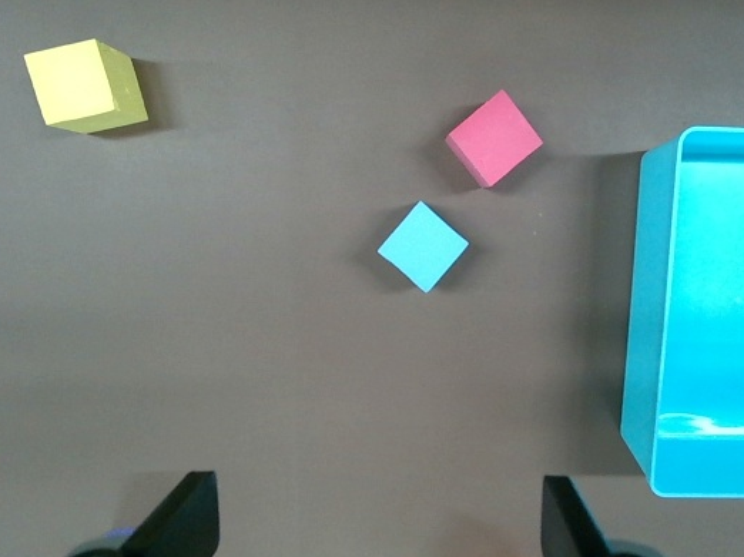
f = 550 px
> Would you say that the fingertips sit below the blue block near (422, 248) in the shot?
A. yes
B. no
A.
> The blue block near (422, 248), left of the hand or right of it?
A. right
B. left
A.
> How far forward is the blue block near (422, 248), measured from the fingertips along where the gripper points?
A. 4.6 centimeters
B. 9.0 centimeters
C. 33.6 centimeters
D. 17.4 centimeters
C.
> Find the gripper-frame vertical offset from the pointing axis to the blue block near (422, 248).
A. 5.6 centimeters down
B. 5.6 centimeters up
B.
